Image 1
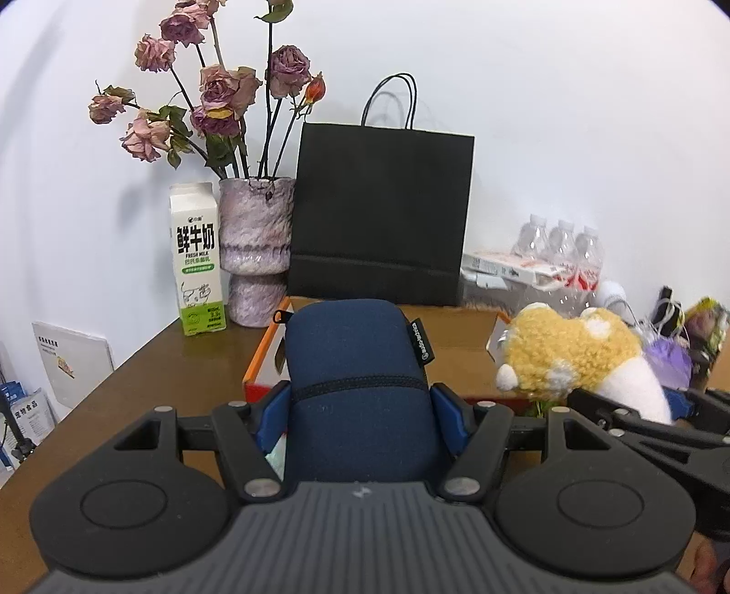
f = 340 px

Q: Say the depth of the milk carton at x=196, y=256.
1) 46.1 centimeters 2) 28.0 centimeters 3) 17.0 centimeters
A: 1)
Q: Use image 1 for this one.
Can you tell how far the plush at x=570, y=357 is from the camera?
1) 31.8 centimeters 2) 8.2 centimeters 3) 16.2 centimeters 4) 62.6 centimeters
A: 3)
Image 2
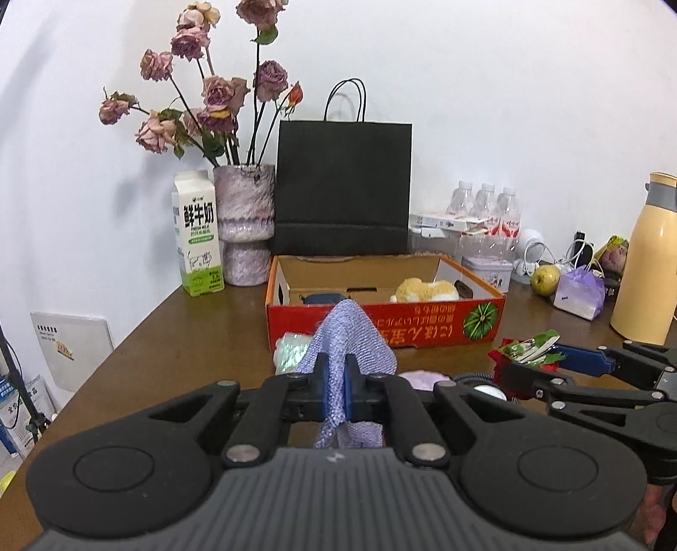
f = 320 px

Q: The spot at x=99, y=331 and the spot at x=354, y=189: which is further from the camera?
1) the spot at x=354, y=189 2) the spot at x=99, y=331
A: 2)
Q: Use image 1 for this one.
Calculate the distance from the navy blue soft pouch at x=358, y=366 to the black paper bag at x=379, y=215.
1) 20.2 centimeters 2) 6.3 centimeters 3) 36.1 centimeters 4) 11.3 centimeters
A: 3)
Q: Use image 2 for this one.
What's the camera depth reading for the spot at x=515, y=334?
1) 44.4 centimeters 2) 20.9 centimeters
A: 1)
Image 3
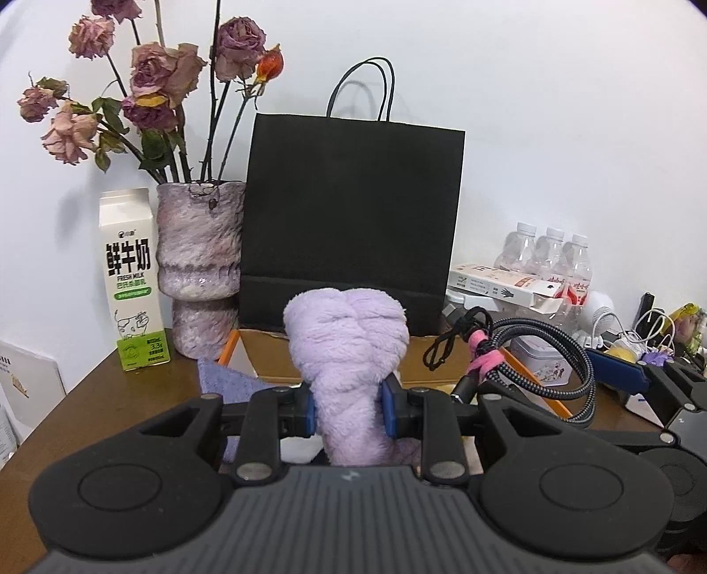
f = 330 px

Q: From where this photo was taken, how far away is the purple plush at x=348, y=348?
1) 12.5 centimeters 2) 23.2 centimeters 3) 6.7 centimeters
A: 1)
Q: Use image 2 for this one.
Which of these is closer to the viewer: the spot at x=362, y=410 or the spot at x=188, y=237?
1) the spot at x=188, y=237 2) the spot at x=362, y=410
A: 2)
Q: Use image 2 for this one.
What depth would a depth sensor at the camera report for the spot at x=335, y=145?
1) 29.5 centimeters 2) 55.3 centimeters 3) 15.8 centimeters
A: 2)
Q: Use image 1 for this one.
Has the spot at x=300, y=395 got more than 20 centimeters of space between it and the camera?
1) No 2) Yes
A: 1)
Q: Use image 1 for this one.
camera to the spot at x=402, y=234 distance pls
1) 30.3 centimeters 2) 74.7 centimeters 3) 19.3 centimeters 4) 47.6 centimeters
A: 4)
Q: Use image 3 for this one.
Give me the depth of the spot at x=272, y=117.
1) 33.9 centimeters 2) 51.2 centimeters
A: 1)
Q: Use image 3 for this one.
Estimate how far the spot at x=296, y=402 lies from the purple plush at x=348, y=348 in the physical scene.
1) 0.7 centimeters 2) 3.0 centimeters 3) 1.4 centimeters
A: 2)
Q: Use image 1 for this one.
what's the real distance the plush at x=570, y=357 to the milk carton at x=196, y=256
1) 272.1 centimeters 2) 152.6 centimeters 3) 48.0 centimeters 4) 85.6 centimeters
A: 3)
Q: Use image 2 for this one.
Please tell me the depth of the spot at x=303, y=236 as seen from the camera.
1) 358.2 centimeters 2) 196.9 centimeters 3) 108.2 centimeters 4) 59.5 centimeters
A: 4)
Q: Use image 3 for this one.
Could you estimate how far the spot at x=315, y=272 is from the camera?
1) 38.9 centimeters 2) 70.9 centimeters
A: 1)
